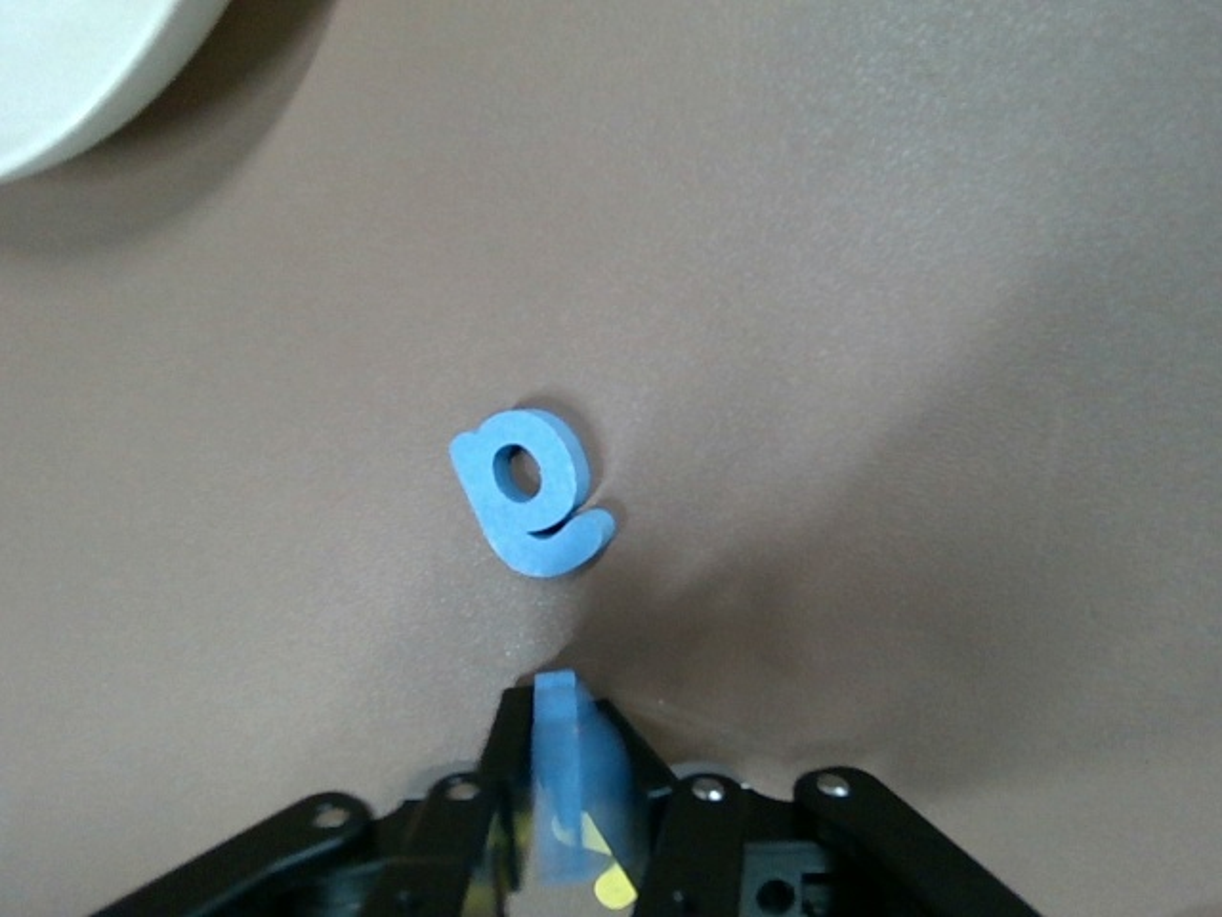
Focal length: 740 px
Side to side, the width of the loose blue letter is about 2.4 centimeters.
